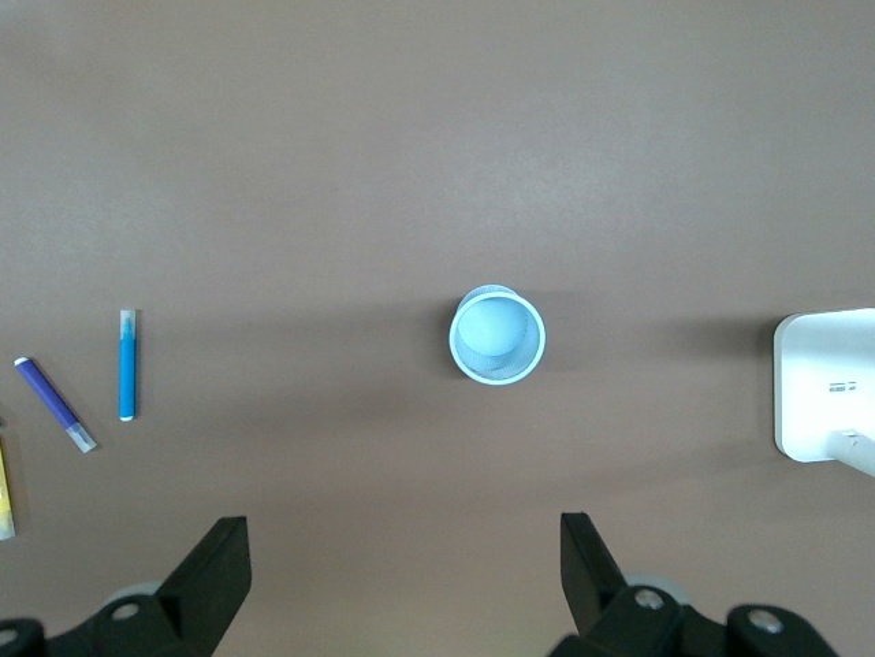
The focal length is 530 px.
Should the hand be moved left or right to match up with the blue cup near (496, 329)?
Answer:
right
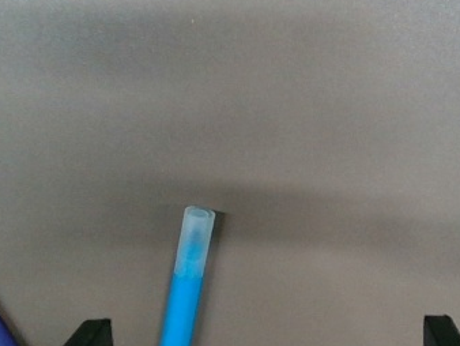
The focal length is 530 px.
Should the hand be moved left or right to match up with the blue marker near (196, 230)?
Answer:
left
